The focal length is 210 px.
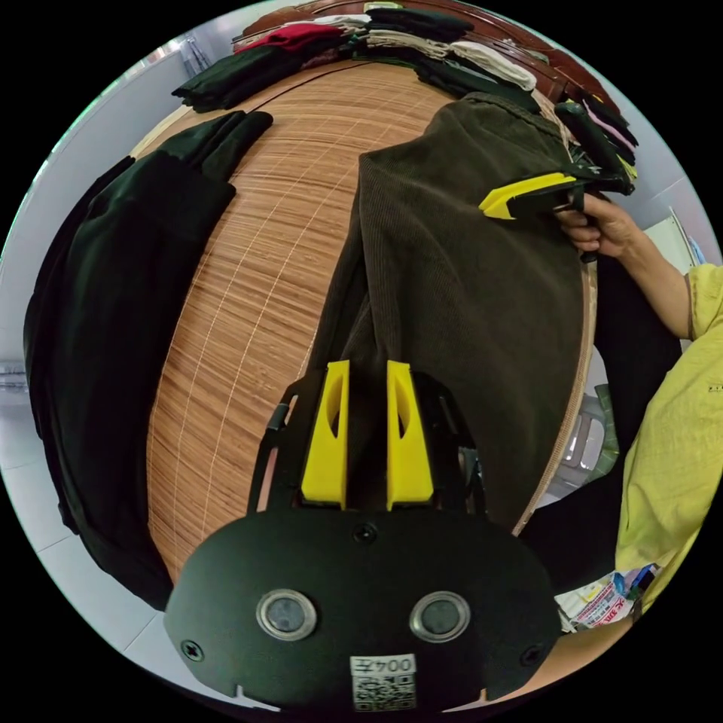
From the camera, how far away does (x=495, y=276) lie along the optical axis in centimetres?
23.6

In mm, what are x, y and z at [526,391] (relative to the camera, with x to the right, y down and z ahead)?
(221, 32, 237)

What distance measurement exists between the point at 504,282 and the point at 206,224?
1.498 ft

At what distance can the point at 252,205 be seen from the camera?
25.3cm

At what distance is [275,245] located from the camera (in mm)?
252

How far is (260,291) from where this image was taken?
251mm

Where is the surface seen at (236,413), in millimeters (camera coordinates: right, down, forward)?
(-167, 61, 248)

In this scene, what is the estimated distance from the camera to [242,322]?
0.819ft

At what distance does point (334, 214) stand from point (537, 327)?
33.0 centimetres

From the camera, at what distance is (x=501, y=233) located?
23.5 centimetres

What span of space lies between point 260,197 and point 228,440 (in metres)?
0.38

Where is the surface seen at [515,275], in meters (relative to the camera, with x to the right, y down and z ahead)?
(0.214, -0.130, 0.236)

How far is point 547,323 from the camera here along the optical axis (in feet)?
0.77

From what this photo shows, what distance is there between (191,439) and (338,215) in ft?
1.29

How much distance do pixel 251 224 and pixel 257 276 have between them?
0.10 meters

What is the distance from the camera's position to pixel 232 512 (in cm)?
24.8

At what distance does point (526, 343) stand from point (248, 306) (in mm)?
377

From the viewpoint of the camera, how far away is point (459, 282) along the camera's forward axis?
0.23 meters
